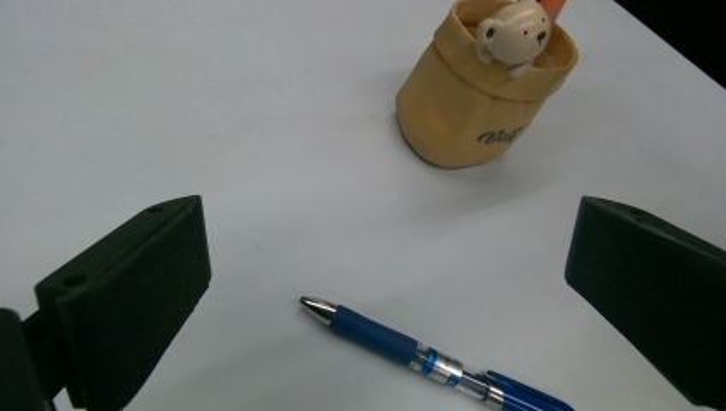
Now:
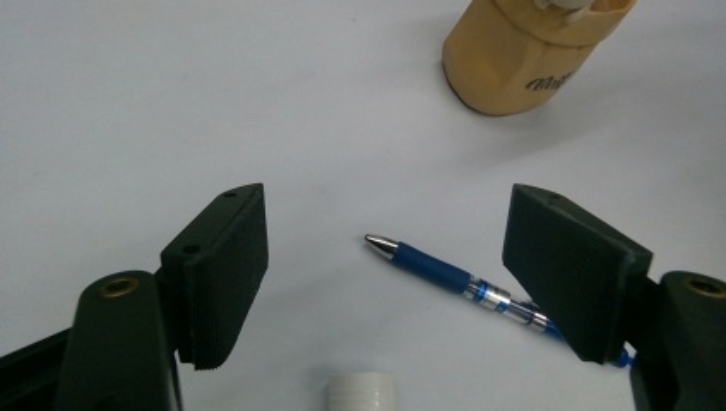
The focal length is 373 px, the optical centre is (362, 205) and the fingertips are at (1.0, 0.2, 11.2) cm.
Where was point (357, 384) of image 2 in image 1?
out of view
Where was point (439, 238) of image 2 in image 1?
[385, 300]
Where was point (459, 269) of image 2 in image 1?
[405, 336]
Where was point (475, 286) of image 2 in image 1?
[422, 356]
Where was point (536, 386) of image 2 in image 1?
out of view
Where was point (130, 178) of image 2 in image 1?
[30, 232]
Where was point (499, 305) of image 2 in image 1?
[450, 378]
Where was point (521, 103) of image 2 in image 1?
[474, 156]
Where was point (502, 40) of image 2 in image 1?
[450, 93]
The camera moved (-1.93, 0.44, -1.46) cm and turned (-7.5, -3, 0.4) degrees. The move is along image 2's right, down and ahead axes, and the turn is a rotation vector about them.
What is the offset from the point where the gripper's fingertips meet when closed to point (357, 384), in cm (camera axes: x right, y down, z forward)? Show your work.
In image 1: out of view, so can't triangulate
Estimated depth ≈ 13.8 cm
Right of the camera = (x − centre x) × depth / focal length = (357 − 362) × 13.8 / 373 = -0.2 cm
Down from the camera = (y − centre y) × depth / focal length = (384 − 205) × 13.8 / 373 = 6.6 cm
Offset = (right, down, depth) − fingertips = (-0.2, 6.6, 13.8) − (1.0, 0.2, 11.2) = (-1.2, 6.4, 2.6) cm
Would the fingertips close on that exact spot? no
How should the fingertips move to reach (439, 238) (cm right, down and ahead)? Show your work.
In image 1: (385, 300)
Lens distortion: small
Without the rotation = (385, 300) rotated by (7.5, 3, -0.4) degrees = (404, 249)
Disparity in x = 404 − 439 = -35 px
Pixels from centre = 404 − 362 = 42 px
Depth = (focal length × move right − pixels from centre × move ahead) / disparity = (373 × (-1.93) − 42 × (-1.46)) / (-35) = (-719.89 − (-61.32)) / (-35) = -658.57 / (-35) = 18.8 cm
Right of the camera = (x − centre x) × depth / focal length = (439 − 362) × 18.8 / 373 = 3.9 cm
Down from the camera = (y − centre y) × depth / focal length = (238 − 205) × 18.8 / 373 = 1.7 cm
Offset = (right, down, depth) − fingertips = (3.9, 1.7, 18.8) − (1.0, 0.2, 11.2) = (2.9, 1.5, 7.6) cm
Would the fingertips close on that exact spot? no
